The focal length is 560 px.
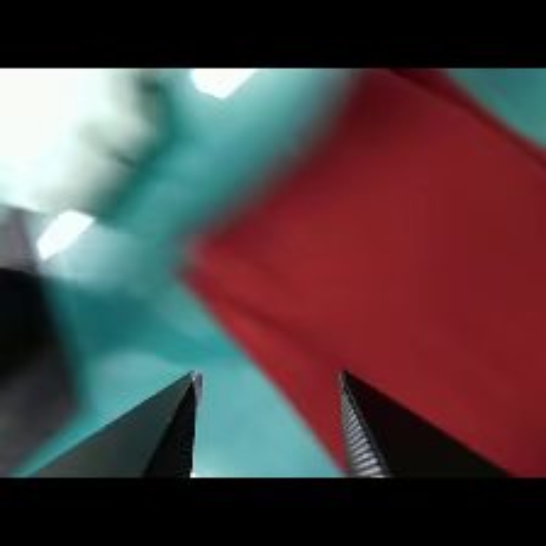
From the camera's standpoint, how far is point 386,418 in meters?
0.14

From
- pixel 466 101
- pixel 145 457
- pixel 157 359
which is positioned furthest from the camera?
pixel 157 359

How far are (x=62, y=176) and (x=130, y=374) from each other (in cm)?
19.0

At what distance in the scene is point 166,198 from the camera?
477 mm

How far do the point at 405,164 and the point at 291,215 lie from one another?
8.6 centimetres

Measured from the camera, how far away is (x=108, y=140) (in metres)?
0.49

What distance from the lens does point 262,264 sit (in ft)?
1.33

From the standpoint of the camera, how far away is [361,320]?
0.35m

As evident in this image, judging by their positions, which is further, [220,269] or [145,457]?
[220,269]

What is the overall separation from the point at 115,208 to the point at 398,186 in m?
0.27

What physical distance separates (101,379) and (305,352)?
21.2 cm

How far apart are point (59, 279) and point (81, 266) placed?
1.41 inches

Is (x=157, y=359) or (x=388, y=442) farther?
(x=157, y=359)

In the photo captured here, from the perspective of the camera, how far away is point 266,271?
15.80 inches

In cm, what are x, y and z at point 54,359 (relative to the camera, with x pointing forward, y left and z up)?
(53.8, 17.5, -5.4)

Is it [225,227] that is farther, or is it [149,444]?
[225,227]

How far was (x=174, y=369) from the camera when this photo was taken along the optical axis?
1.461 ft

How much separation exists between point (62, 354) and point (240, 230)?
22.8 centimetres

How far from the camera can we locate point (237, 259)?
16.52 inches

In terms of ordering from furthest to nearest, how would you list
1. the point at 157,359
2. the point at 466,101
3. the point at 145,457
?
the point at 157,359 → the point at 466,101 → the point at 145,457

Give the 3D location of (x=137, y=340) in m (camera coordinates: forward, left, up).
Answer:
(0.475, 0.085, -0.031)

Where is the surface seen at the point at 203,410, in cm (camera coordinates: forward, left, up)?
(42.2, 2.5, -8.1)

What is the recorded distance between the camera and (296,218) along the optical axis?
0.39 meters
